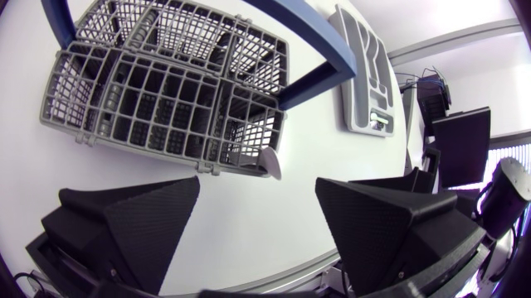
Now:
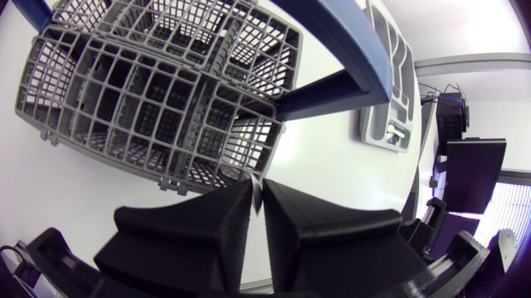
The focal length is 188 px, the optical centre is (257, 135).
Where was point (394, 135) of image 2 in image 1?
[378, 122]
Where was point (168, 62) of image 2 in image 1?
[193, 71]
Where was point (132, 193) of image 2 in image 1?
hidden
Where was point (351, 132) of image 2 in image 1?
[338, 123]
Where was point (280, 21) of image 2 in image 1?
[270, 35]
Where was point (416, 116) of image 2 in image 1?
[396, 102]
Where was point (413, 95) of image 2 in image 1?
[390, 83]
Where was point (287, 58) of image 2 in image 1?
[279, 63]
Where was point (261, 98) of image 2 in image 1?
[266, 94]
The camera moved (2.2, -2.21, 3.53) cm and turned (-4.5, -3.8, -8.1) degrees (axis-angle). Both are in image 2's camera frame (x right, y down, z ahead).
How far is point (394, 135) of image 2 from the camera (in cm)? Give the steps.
Match in image 1: (378, 122)
Lens distortion: too large to triangulate
Estimated depth ≈ 43.1 cm
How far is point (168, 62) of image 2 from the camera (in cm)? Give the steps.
Match in image 1: (193, 71)
Lens distortion: too large to triangulate
Estimated depth ≈ 10.0 cm
